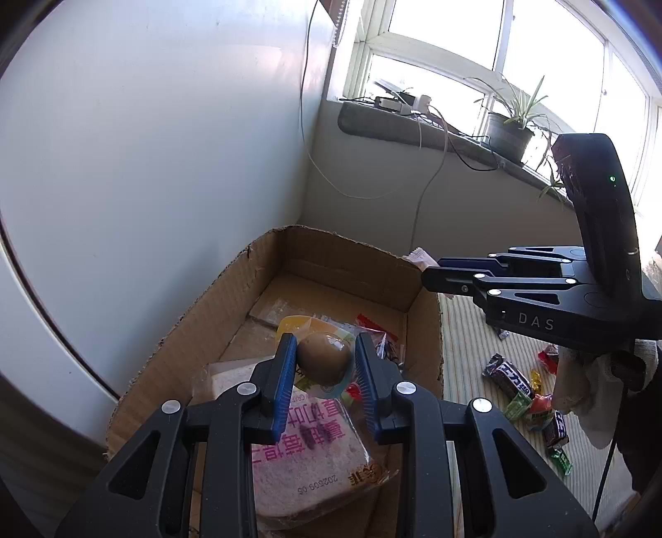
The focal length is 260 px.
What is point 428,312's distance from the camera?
0.218 m

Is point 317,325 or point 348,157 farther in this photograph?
point 348,157

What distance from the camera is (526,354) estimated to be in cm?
25.4

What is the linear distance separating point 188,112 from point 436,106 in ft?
4.454

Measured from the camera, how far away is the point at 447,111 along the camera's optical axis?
1033 millimetres

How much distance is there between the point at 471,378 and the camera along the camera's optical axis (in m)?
0.221

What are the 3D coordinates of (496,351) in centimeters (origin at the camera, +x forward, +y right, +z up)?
(25.4, 21.0, -9.5)

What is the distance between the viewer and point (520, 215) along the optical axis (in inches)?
21.60

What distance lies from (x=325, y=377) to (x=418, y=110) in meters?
0.674

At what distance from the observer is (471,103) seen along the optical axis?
0.967 meters

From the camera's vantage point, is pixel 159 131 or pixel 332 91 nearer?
pixel 159 131

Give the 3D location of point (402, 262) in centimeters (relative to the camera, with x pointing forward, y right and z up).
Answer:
(24.8, 7.6, 1.2)

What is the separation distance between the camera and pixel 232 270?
19.9cm

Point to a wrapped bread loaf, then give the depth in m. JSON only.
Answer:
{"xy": [314, 455], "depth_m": 0.117}

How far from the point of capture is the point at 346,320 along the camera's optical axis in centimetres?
25.3

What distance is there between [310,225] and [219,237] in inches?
18.40

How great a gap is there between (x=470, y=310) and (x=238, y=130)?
0.355 m

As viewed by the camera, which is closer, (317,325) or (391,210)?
(317,325)

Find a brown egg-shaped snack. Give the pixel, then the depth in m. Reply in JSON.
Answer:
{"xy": [324, 358], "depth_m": 0.108}
